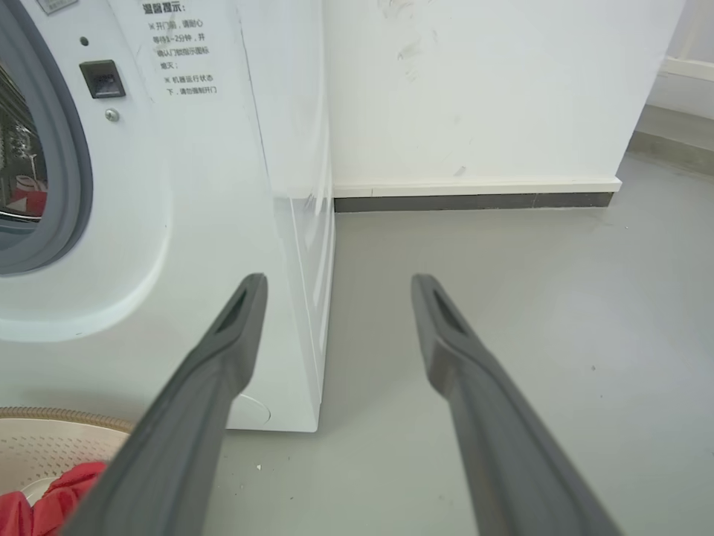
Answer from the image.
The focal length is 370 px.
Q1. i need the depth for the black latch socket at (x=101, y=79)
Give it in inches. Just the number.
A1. 8.6

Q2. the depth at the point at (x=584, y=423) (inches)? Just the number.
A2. 21.2

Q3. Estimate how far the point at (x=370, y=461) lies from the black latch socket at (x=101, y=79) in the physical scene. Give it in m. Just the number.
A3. 0.515

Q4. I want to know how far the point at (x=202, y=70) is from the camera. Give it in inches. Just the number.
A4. 7.8

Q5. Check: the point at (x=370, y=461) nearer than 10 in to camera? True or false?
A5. False.

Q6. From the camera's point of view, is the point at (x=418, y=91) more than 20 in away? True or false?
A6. True.

